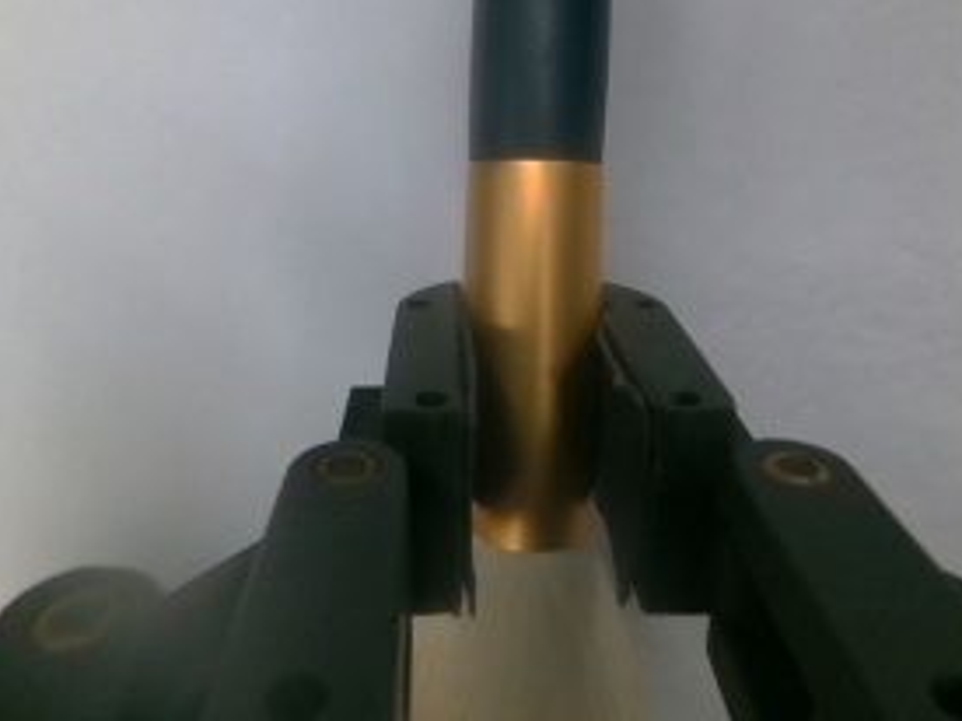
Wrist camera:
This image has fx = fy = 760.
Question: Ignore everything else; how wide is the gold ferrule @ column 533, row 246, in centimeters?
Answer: 1.3cm.

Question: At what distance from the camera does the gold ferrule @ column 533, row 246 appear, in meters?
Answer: 0.081m.

